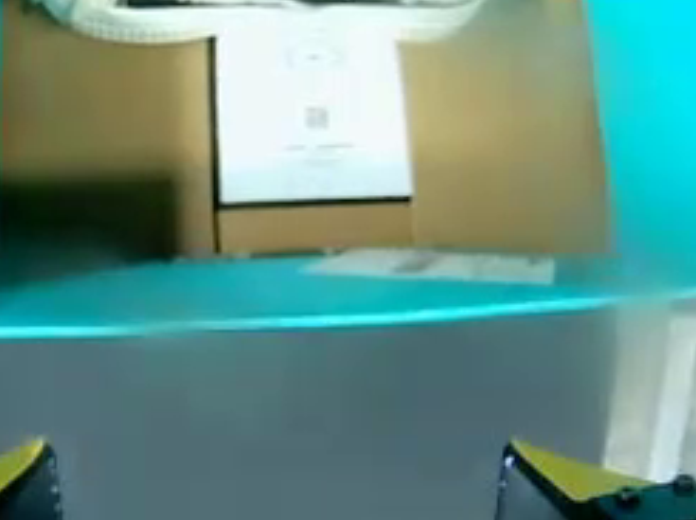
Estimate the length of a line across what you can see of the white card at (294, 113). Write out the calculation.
True size ~ 11.1 cm
Opposite edges: (218, 117), (405, 108)
Size in pixels = sqrt((405 - 218)**2 + (117 - 108)**2) = 187 px
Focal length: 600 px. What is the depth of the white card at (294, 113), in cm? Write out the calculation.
Depth = focal length * true size / size in pixels = 600 * 11.1 / 187 = 35.6 cm
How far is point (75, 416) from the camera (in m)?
0.349
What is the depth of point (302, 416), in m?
0.351
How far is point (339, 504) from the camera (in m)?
0.352
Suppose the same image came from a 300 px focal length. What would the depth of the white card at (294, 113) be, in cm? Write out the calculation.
Depth = focal length * true size / size in pixels = 300 * 11.1 / 187 = 17.8 cm
